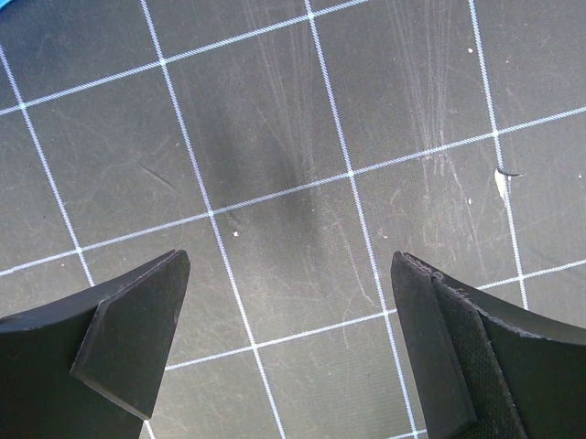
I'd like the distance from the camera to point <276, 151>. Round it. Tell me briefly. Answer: Somewhere near 25 centimetres.
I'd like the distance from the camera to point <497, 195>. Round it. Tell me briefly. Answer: Somewhere near 25 centimetres.
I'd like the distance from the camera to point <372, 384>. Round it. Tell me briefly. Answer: Somewhere near 28 centimetres.
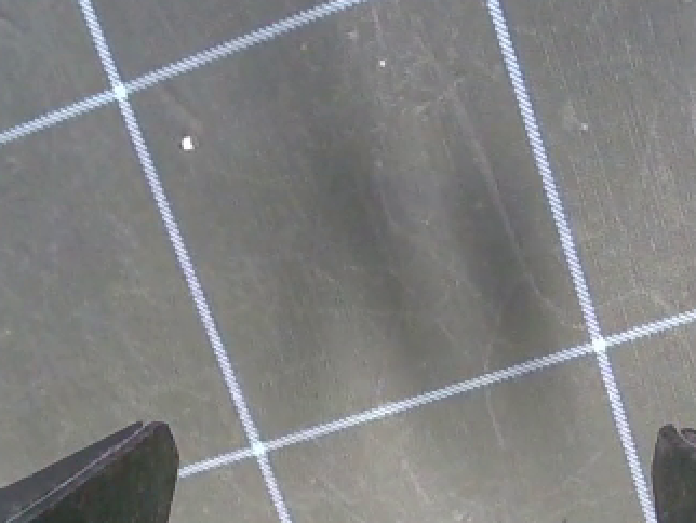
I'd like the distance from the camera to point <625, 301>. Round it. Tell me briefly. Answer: Somewhere near 23 centimetres.
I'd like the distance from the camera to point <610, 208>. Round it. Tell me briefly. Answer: Somewhere near 22 centimetres.
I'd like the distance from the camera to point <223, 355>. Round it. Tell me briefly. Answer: Somewhere near 25 centimetres.
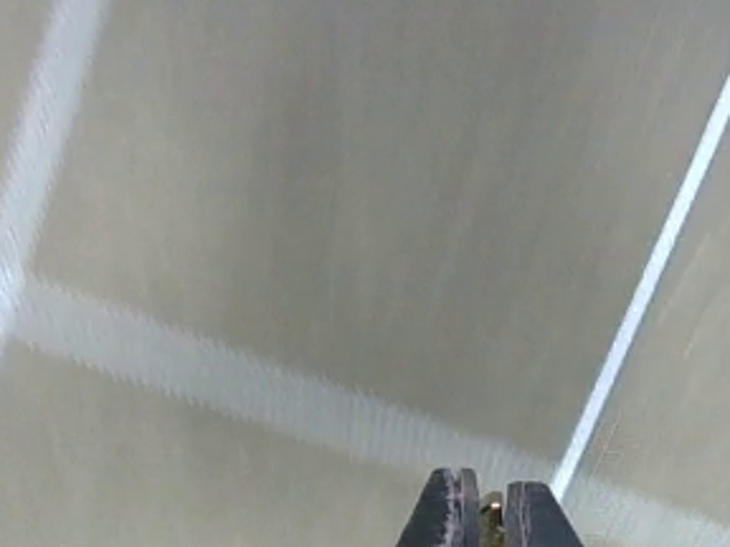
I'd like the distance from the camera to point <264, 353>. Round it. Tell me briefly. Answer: Somewhere near 18 centimetres.
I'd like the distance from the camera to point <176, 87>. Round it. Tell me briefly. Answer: Somewhere near 17 centimetres.
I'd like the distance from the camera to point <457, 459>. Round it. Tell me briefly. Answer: Somewhere near 18 centimetres.
